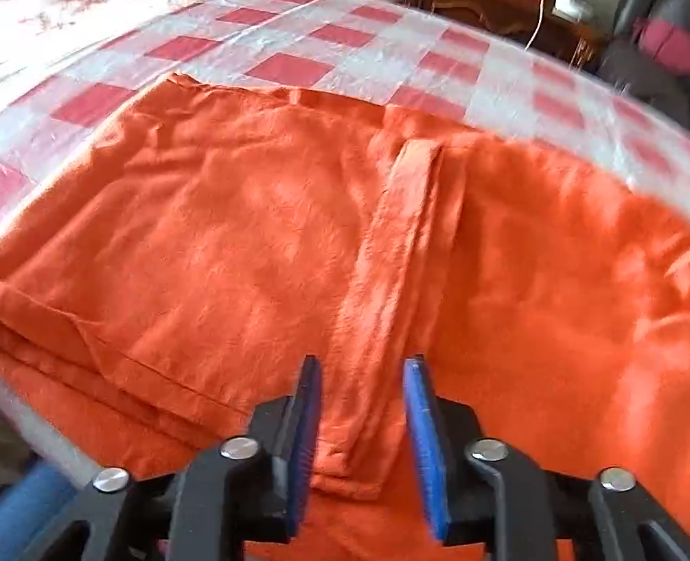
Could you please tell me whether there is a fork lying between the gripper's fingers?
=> No, there is no fork between the gripper's fingers.
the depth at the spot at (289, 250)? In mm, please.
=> 179 millimetres.
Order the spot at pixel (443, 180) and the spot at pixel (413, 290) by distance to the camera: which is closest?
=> The spot at pixel (413, 290).
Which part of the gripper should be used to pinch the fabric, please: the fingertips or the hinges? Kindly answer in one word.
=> Fingertips
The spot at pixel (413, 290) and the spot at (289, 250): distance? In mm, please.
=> 55 millimetres.
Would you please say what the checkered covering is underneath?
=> The checkered covering is underneath the orange cloth.
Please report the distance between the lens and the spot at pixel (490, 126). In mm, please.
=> 295 millimetres.
